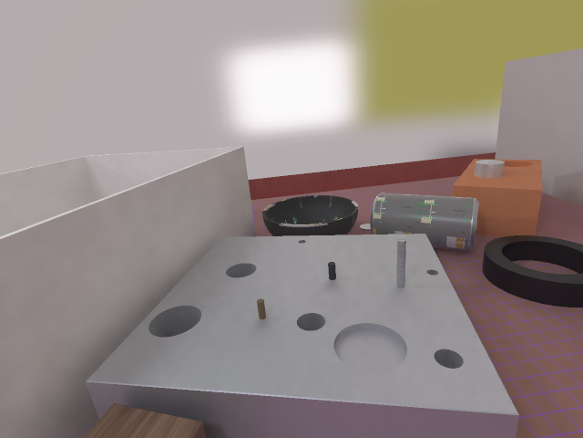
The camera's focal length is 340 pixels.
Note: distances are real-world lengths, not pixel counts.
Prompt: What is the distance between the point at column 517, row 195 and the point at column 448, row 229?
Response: about 11.1 centimeters

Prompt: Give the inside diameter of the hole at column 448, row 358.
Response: about 1.4 centimeters

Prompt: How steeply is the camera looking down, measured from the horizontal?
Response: about 19°

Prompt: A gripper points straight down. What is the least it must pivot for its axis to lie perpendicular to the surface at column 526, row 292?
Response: about 90°

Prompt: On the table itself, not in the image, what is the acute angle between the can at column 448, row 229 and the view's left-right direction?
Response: about 30°

